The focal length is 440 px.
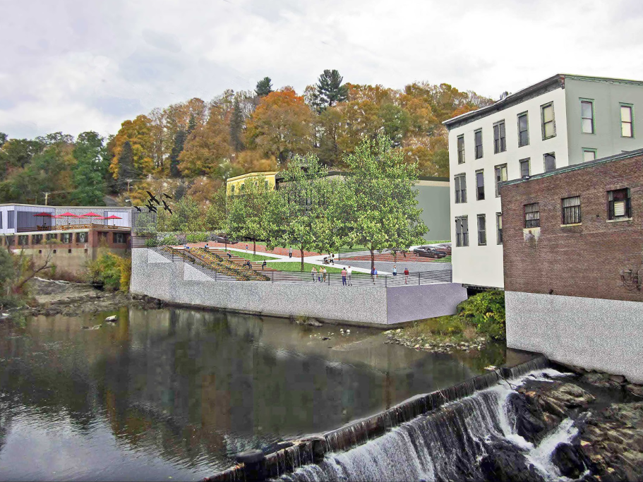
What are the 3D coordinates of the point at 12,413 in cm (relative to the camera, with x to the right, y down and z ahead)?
(-1183, 659, 1716)

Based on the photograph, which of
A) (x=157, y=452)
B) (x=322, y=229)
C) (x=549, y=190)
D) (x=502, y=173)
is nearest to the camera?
(x=157, y=452)

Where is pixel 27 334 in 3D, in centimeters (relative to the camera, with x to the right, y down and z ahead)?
(-2075, 658, 3168)

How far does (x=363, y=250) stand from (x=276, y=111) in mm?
31326

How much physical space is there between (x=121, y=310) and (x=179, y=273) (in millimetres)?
6168

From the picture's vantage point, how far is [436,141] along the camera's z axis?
63447mm

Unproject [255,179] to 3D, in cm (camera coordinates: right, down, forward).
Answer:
(-818, -768, 5541)

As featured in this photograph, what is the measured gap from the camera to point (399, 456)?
1414 centimetres

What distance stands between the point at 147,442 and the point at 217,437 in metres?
2.23

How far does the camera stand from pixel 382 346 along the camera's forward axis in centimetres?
2544

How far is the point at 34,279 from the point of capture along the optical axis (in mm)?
53686

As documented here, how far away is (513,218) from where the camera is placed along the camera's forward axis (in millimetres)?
25529

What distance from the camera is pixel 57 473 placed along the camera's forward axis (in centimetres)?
1271

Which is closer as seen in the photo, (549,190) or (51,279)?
(549,190)

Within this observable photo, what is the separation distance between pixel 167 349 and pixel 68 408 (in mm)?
9007

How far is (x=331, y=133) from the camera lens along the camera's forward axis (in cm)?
6198

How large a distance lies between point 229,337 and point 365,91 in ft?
174

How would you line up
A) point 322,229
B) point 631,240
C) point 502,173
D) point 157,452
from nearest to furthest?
point 157,452
point 631,240
point 502,173
point 322,229

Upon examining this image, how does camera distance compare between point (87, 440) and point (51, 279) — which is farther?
point (51, 279)

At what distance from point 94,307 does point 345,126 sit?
38676 mm

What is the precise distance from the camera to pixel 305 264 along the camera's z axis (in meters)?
43.0

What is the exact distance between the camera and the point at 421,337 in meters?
26.4

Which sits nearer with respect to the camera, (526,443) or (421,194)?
(526,443)
